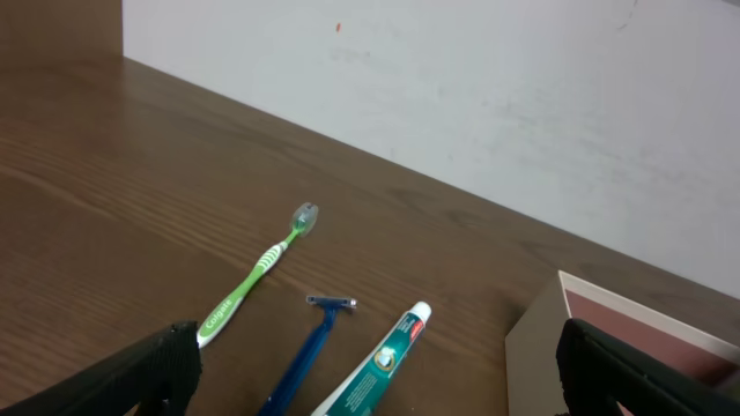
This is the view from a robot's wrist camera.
Q1. whats the distance to the tube from the gripper fingers
A1. 18.2 cm

Q2. whats the distance to the blue razor from the gripper fingers
A2. 23.7 cm

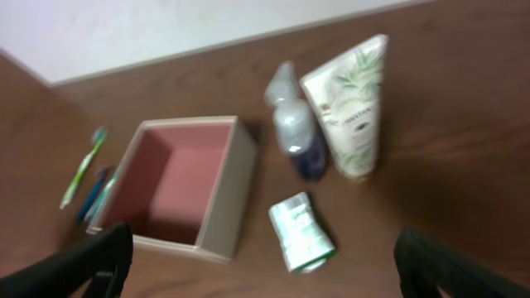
Q3. whats the distance to the bottle seen at (301, 141) from the gripper fingers
A3. 23.4 cm

